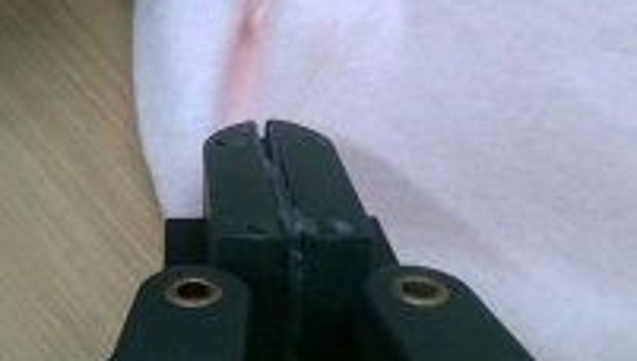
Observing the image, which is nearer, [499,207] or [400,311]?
[400,311]

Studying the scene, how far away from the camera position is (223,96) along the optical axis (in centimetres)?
10.8

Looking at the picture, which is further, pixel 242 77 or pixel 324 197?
pixel 242 77

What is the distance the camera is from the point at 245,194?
8.1 centimetres

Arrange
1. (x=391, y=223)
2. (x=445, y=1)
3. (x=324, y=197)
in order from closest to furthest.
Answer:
(x=324, y=197) < (x=391, y=223) < (x=445, y=1)

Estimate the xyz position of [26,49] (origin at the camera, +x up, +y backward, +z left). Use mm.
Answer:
(28, -140, 63)

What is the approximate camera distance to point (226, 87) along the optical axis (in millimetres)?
108

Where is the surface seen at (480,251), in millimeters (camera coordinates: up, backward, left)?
(-10, -108, -23)

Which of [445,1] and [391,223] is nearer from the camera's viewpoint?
[391,223]

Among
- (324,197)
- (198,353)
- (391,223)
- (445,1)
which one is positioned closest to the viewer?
(198,353)

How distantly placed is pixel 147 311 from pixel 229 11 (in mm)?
77

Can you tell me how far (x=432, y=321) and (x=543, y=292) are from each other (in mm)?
42

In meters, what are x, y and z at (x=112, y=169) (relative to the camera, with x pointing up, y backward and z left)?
(0.002, -0.123, 0.038)

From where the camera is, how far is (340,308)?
76 mm

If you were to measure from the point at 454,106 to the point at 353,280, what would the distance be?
0.169 ft

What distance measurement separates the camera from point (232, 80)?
0.360 feet

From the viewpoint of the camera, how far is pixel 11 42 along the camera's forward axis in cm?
14.2

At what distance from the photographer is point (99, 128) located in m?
0.127

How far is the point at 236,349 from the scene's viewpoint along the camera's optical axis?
61 mm

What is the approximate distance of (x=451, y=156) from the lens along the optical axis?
11.5cm

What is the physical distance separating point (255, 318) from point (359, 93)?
53 mm

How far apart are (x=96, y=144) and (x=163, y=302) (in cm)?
6.8

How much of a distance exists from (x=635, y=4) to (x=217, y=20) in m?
0.070
